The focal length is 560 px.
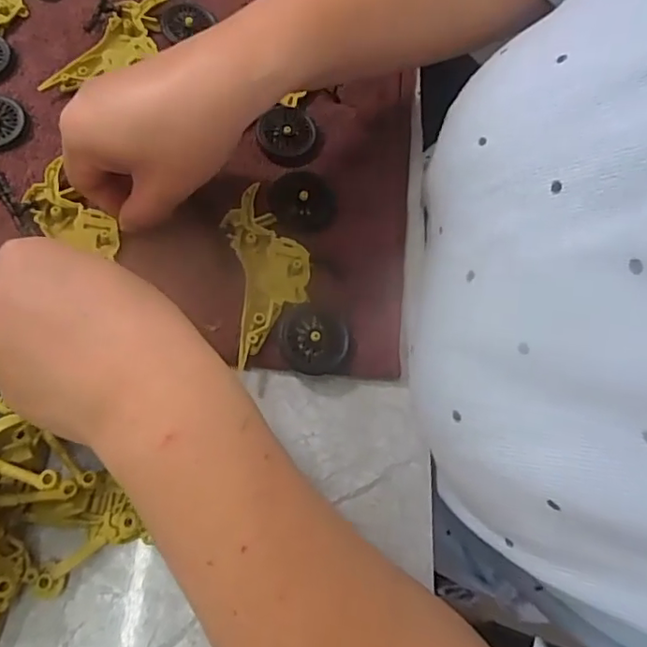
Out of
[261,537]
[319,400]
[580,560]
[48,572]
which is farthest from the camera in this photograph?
[319,400]

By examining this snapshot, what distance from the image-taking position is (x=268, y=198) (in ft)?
1.053

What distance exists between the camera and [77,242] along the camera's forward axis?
11.87 inches

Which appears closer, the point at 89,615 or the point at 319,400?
the point at 89,615

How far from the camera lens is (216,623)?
19.6 centimetres

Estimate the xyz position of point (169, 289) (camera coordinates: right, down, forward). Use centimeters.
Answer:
(-8.5, -1.9, 30.5)

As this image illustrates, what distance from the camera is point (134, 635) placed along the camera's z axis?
0.840 feet

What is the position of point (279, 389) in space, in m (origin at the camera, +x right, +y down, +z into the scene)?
(-0.024, 0.033, 0.300)

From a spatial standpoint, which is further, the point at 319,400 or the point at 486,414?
the point at 319,400

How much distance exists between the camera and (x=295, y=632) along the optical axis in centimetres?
18.6

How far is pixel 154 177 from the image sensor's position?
25.0cm

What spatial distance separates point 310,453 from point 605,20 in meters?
0.229

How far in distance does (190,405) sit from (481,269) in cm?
13.2

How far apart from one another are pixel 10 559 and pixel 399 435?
18.8cm

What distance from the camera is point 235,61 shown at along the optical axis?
0.754 ft

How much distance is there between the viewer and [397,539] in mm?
288

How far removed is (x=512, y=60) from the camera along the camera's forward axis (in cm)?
25.4

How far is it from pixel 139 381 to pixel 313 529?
0.078 metres

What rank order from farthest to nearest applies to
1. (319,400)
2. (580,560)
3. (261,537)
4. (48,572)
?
1. (319,400)
2. (48,572)
3. (580,560)
4. (261,537)

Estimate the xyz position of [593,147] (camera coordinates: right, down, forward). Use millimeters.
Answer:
(96, -64, 206)

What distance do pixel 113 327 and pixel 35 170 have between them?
172 mm

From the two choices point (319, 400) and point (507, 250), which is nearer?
point (507, 250)

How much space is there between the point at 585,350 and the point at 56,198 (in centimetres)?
27.0
